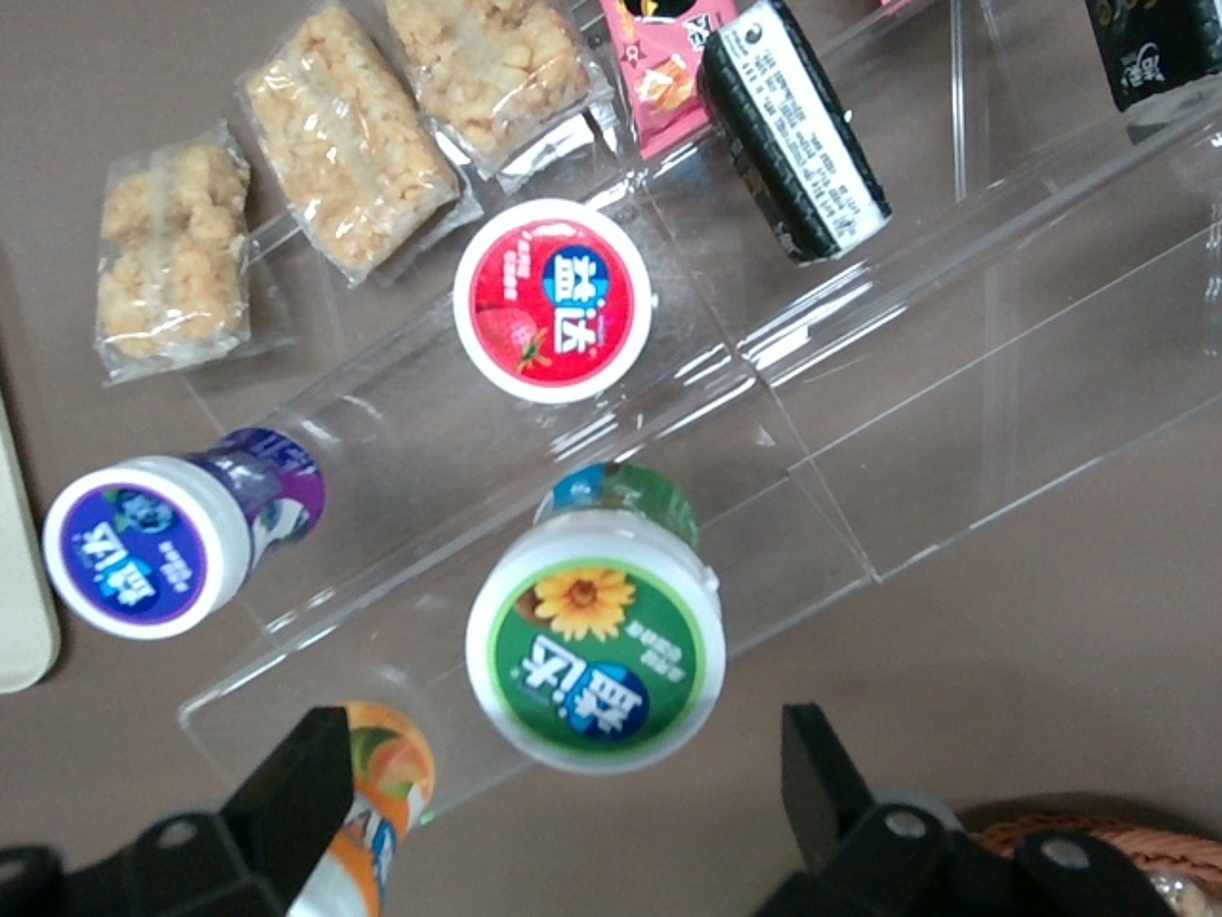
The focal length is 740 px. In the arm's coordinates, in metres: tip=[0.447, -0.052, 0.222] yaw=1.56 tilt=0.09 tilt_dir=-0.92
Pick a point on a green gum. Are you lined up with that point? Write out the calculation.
Green gum: at (596, 640)
Going straight down, the gripper lands at: (574, 709)
Offset right in the image ≈ 0.006 m
Offset up in the image ≈ 0.016 m
Image right, in the arm's axes = (cos(yaw), sin(yaw)) = (cos(1.56), sin(1.56)) = (0.011, 1.000)
Image up, in the arm's axes = (-sin(yaw), cos(yaw)) = (-1.000, 0.011)
Move = offset right * image right + offset up * image up = 0.006 * (0.011, 1.000) + 0.016 * (-1.000, 0.011) = (-0.016, 0.006) m
Goal = tip + move = (0.447, -0.052) + (-0.016, 0.006) = (0.431, -0.046) m
Distance to move = sqrt((-0.016)^2 + 0.006^2) = 0.017 m
Lined up (within 0.02 m)? 0.017 < 0.02, so yes
